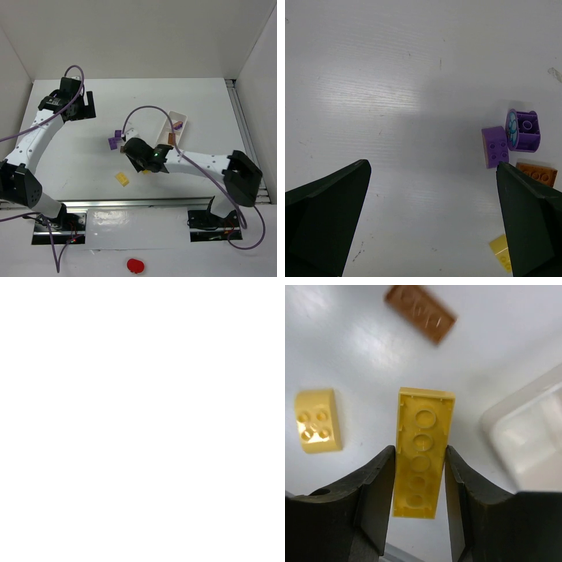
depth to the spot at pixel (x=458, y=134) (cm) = 34.0
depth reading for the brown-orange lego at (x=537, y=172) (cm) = 34.0
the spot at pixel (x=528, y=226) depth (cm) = 8.4
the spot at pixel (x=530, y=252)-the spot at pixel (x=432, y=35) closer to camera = spot at pixel (x=530, y=252)
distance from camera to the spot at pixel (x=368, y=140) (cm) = 34.3
